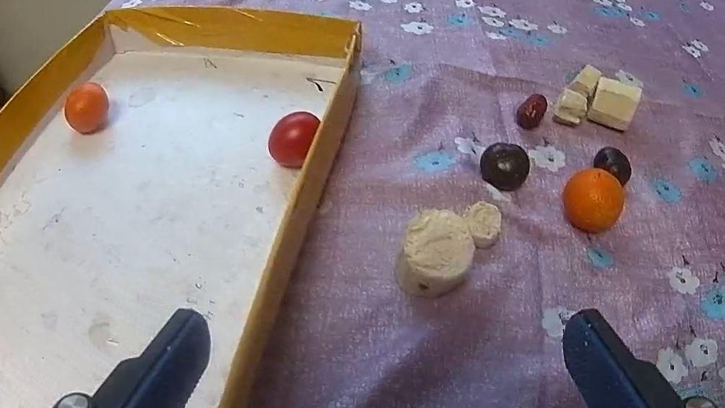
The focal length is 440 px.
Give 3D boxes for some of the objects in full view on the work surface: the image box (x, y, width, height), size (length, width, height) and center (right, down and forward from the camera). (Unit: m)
- white cylindrical food piece: [395, 209, 80, 89]; [0.034, 0.031, 0.024]; [0.033, 0.025, 0.197] m
- dark purple round fruit: [480, 142, 50, 49]; [0.025, 0.019, 0.018]; [0.078, -0.018, 0.235] m

